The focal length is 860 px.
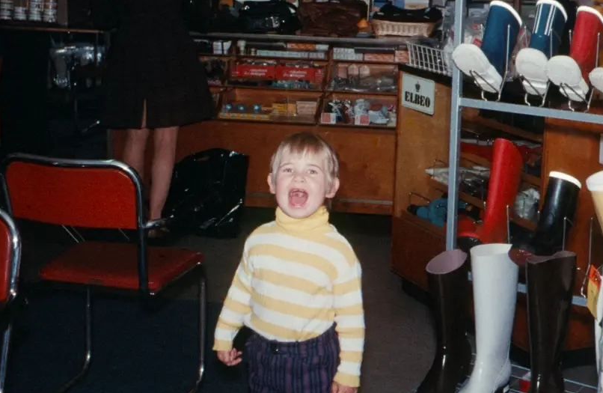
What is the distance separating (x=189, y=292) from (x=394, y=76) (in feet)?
5.61

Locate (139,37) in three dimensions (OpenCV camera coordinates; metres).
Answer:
(-0.74, -0.73, 3.95)

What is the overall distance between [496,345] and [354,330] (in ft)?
1.63

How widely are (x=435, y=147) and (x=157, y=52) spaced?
139cm

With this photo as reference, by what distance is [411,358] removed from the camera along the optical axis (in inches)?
121

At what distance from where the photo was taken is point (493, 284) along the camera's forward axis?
217cm

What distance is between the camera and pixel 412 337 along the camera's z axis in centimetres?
326

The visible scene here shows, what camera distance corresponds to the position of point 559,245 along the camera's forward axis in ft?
7.06

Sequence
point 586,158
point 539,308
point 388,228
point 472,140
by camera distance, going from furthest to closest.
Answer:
point 388,228
point 472,140
point 586,158
point 539,308

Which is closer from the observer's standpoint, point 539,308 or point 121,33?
point 539,308

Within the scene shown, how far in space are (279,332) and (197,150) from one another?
292cm

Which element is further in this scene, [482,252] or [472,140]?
[472,140]

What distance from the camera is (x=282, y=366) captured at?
192cm

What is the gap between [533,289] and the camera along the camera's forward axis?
204 cm

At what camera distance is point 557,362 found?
2.13m

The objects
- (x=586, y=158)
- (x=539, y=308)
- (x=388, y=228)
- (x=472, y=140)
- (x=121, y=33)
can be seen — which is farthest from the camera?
(x=388, y=228)

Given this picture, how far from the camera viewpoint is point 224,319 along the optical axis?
2.00 m

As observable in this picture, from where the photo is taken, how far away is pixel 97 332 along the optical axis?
3.32m

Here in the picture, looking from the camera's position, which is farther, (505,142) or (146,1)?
(146,1)

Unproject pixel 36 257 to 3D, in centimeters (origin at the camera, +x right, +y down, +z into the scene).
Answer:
(-124, 28, 411)

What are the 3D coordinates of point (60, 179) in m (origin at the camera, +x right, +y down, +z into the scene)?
(-0.66, -0.05, 2.40)

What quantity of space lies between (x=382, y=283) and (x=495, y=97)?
1370 mm

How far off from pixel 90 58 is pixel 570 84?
16.7 ft
